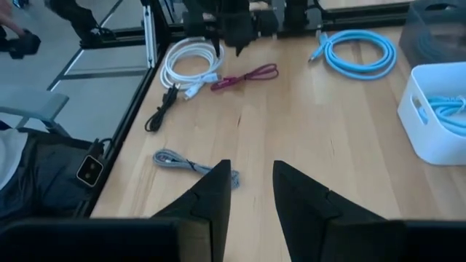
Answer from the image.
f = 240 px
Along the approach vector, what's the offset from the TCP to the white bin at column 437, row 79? Estimated 284 mm.
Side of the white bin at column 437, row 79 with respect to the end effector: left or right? Right, that's it.
